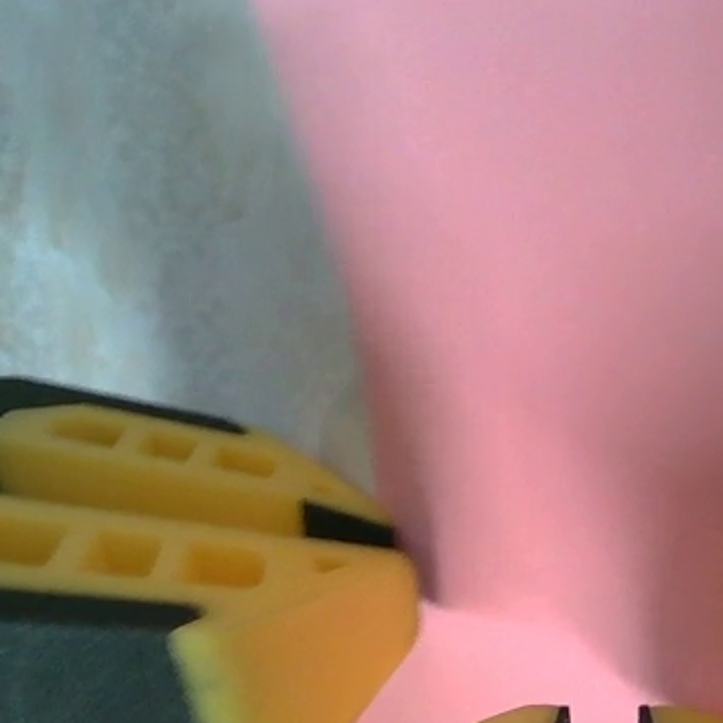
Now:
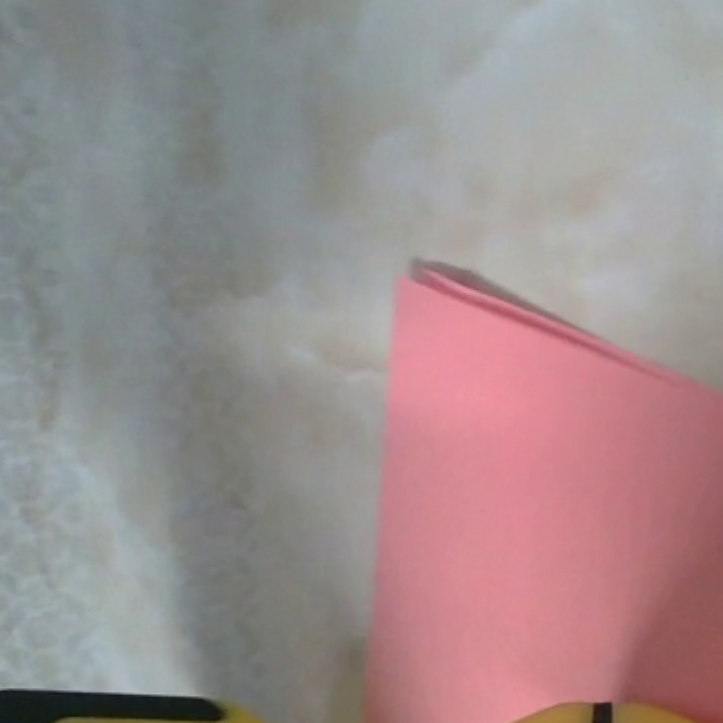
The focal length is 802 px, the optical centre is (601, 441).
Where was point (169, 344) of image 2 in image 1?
[149, 51]
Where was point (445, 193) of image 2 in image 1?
out of view
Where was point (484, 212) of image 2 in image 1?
out of view
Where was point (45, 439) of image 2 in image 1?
[11, 238]
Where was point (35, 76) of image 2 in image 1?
out of view
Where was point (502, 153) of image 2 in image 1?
out of view
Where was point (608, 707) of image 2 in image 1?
on the gripper
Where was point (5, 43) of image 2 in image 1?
out of view
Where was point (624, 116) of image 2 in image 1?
out of view
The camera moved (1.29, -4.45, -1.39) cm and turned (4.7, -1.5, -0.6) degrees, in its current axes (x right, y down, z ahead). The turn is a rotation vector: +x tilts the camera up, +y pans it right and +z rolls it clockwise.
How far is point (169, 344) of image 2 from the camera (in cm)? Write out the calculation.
Same point in image 1: (149, 51)
Lens distortion: small
Corrected for the turn = (149, 51) rotated by (-4.7, 1.5, 0.6) degrees = (195, 130)
Parallax in y = 130 − 344 = -214 px
Pixels from centre = 130 − 441 = -311 px
Depth = (focal length × move down − pixels from centre × move ahead) ÷ parallax = (802 × (-4.45) − (-311) × (-1.39)) ÷ (-214) = (-3568.9 − 432.29) ÷ (-214) = -4001.19 ÷ (-214) = 18.7 cm
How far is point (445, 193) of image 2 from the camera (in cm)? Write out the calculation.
Same point in image 1: out of view, so can't triangulate
Estimated depth ≈ 10.8 cm
